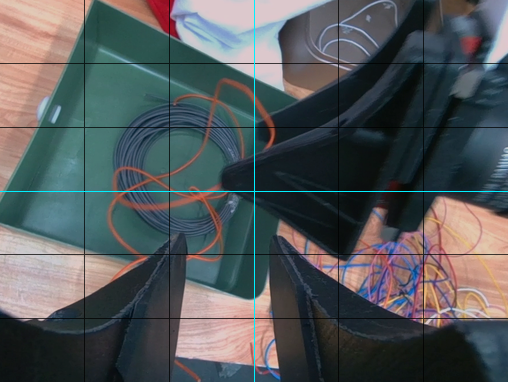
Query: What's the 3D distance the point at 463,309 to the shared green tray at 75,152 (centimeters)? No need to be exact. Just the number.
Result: 47
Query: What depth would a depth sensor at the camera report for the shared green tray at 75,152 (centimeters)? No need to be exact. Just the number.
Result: 31
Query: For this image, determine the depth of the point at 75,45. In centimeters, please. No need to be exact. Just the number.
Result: 26
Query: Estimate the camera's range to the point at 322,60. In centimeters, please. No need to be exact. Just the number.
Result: 38
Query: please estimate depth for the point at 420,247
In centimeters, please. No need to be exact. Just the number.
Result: 46
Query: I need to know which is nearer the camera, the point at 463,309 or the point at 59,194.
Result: point at 59,194
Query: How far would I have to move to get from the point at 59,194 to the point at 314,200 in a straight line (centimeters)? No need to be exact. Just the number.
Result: 22
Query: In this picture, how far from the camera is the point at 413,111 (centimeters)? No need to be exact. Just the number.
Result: 14
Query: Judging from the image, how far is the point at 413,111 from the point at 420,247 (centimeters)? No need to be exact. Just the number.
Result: 36
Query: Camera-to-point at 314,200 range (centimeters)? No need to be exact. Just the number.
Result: 19
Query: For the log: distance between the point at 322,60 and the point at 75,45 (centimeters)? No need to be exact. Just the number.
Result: 23
